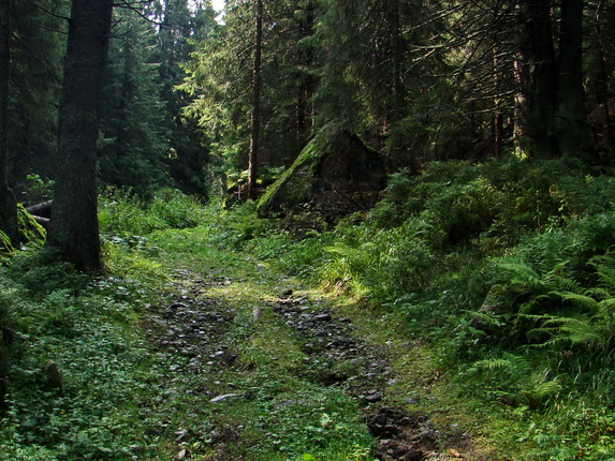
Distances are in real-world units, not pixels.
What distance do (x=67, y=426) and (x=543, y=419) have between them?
3858 millimetres

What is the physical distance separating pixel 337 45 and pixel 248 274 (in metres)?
7.33

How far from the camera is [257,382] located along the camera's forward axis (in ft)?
19.6

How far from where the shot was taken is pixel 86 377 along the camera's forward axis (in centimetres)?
529

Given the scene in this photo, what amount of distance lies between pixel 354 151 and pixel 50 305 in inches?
415

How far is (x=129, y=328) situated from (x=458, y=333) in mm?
4245

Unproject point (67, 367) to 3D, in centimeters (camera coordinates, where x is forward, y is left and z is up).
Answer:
(536, 243, -138)

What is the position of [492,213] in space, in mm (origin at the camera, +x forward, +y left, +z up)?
(9231, -3077, 280)

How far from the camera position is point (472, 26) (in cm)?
1381

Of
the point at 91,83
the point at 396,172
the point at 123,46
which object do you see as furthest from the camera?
the point at 123,46

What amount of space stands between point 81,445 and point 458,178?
28.3 ft

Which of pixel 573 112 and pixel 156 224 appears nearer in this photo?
pixel 573 112

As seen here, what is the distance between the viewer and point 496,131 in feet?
51.0

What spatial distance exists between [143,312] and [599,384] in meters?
6.08

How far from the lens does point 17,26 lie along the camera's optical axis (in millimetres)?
15516

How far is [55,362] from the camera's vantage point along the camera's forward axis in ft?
16.8

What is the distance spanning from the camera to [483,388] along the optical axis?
515 centimetres

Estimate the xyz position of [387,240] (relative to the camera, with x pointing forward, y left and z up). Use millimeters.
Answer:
(10262, -1499, -190)

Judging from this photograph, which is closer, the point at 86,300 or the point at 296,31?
the point at 86,300

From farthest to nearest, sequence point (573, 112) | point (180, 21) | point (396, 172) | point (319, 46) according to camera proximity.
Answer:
1. point (180, 21)
2. point (319, 46)
3. point (396, 172)
4. point (573, 112)

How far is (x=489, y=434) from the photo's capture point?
178 inches

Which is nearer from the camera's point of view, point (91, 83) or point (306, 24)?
point (91, 83)

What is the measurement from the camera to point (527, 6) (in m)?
11.4
